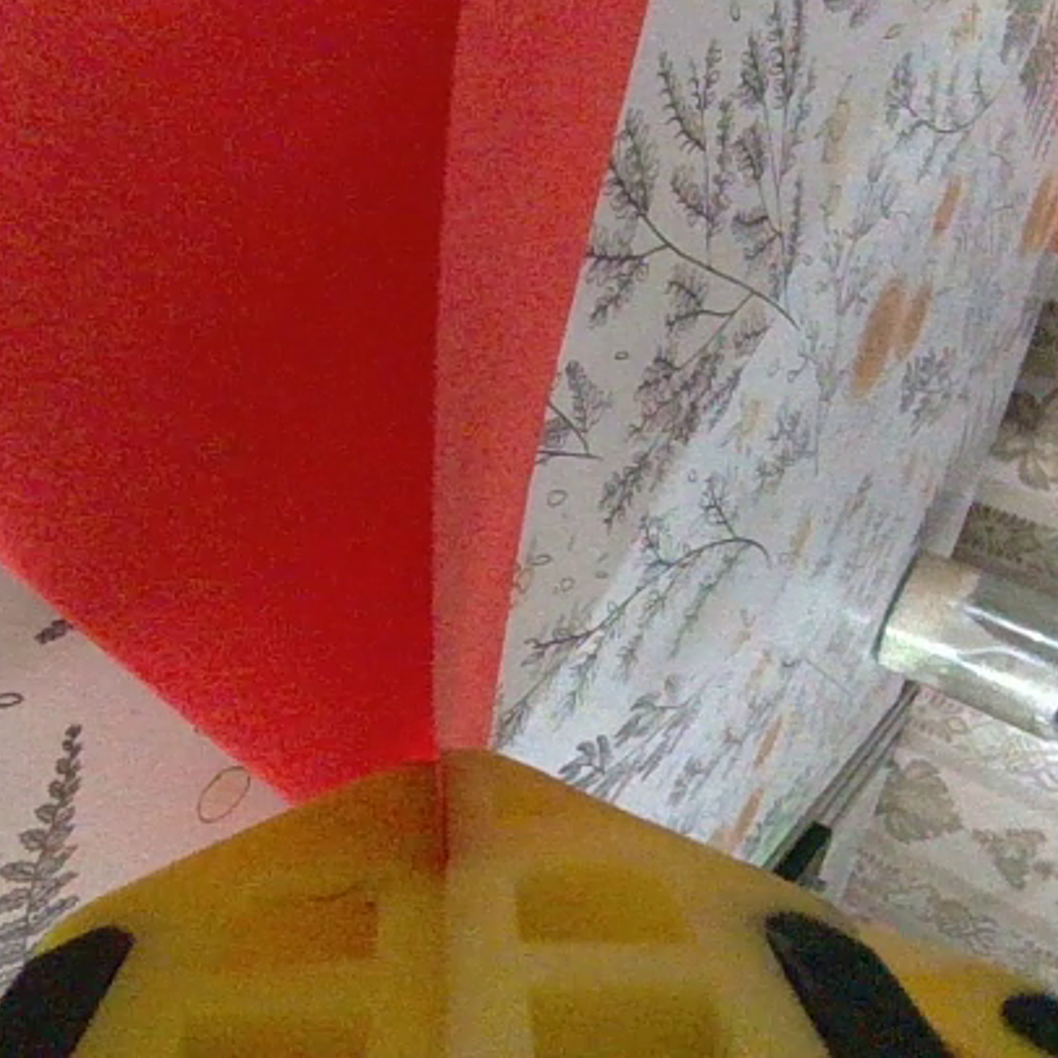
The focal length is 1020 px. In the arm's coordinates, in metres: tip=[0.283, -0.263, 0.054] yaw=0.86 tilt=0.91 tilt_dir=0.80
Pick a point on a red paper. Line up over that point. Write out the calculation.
Red paper: pixel (230, 196)
Going straight down, the gripper lands at: (339, 740)
Error right in the picture ≈ 0.001 m
Error up in the picture ≈ 0.052 m
Picture right, in the arm's axes = (cos(yaw), sin(yaw)) = (cos(0.86), sin(0.86)) = (0.652, 0.758)
Picture up, in the arm's axes = (-sin(yaw), cos(yaw)) = (-0.758, 0.652)
Move = error right × picture right + error up × picture up = 0.001 × (0.652, 0.758) + 0.052 × (-0.758, 0.652) = (-0.039, 0.035) m
Goal = tip + move = (0.283, -0.263) + (-0.039, 0.035) = (0.244, -0.228) m
Length of the move = √((-0.039)² + 0.035²) = 0.052 m
Lined up to begin with (within 0.02 m)? 0.052 ≥ 0.02, so no
